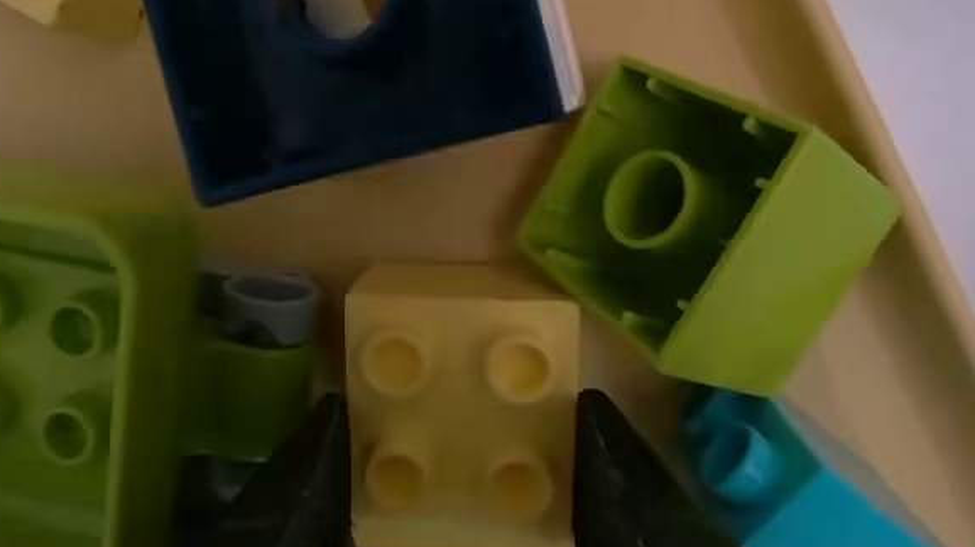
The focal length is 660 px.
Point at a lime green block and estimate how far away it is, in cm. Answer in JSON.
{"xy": [791, 270], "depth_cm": 8.1}
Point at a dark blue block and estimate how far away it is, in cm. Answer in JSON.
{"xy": [208, 36], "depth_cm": 6.6}
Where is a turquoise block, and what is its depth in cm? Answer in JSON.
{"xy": [842, 505], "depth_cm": 7.5}
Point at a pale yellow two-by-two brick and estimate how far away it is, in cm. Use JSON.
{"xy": [462, 416], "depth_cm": 8.9}
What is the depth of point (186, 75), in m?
0.065
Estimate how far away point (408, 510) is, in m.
0.090
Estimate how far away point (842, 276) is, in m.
0.086
